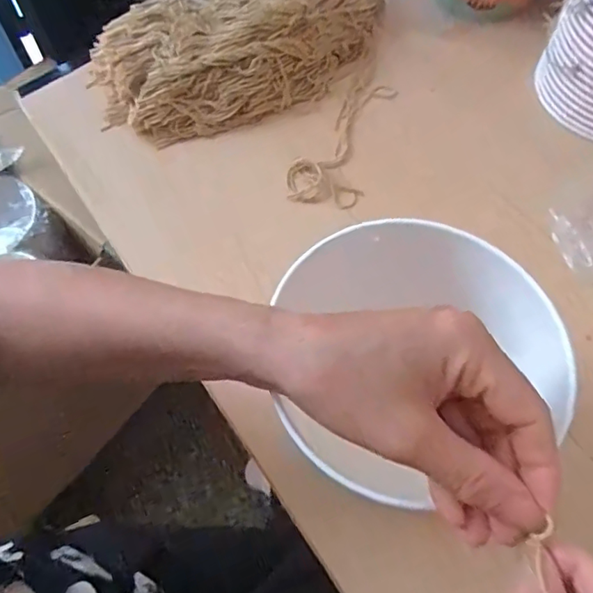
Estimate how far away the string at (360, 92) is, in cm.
54.6
